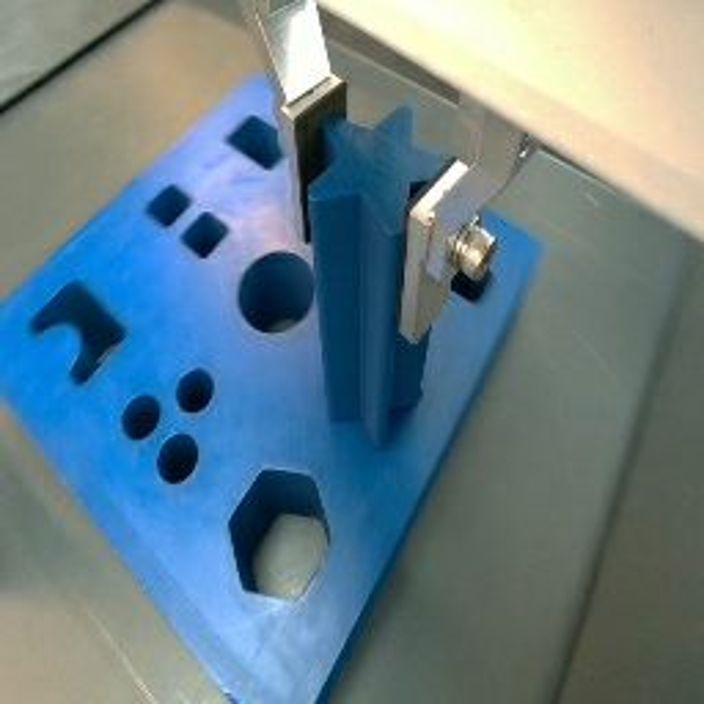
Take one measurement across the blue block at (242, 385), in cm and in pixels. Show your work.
Actual size ≈ 23.0 cm
Edge pixels: (43, 268), (422, 491)
Apparent size = √((422 − 43)² + (491 − 268)²) = 440 px
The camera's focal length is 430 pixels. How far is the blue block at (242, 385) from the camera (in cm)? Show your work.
Depth = focal length × actual size ÷ apparent size = 430 × 23.0 ÷ 440 = 22.5 cm
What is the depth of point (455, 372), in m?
0.212
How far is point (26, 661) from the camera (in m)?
0.208
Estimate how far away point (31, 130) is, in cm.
37.8
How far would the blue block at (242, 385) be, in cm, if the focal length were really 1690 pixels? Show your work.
Depth = focal length × actual size ÷ apparent size = 1690 × 23.0 ÷ 440 = 88.3 cm
